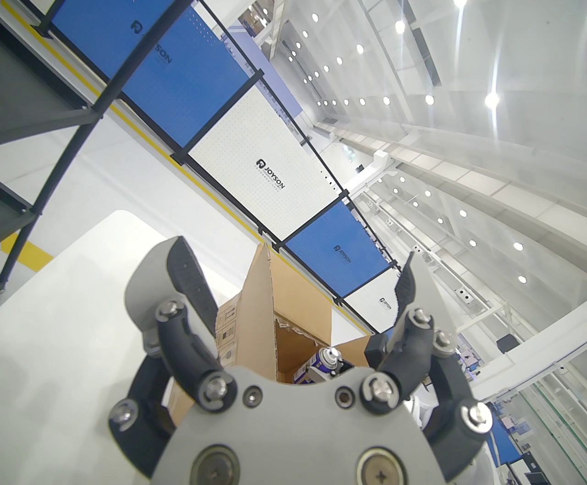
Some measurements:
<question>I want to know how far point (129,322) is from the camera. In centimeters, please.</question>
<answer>Roughly 36.2 centimeters.</answer>
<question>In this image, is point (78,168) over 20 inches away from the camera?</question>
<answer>Yes</answer>
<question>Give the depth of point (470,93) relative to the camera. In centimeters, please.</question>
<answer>It's about 444.2 centimeters away.</answer>
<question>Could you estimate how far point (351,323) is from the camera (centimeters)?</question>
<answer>360.9 centimeters, roughly.</answer>
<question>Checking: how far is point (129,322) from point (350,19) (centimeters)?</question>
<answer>Roughly 771.1 centimeters.</answer>
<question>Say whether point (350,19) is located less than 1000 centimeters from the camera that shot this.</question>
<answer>Yes</answer>
